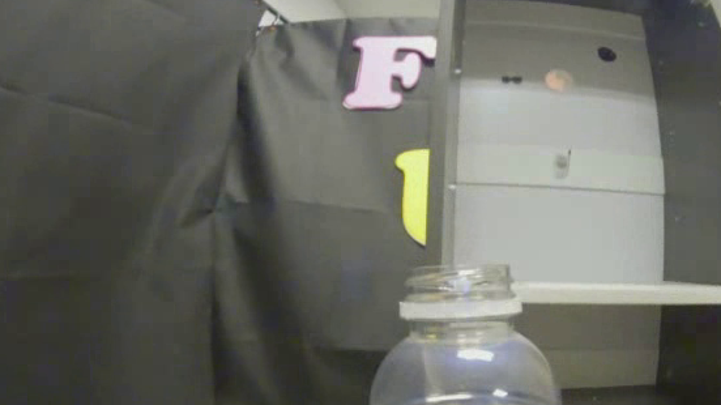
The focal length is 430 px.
* **camera depth of the white shelf at (630, 293):** 12in
* **depth to the cabinet at (597, 180):** 25in
* **nearest pick (the surface at (288, 144), the surface at (218, 401)):** the surface at (218, 401)
* **the surface at (338, 197) distance to camera:** 46in
* **depth at the surface at (589, 382):** 21in
* **3D distance between the white shelf at (630, 293) and the surface at (218, 401):** 43in
* **more remote of the surface at (282, 25) and the surface at (652, 63):** the surface at (282, 25)
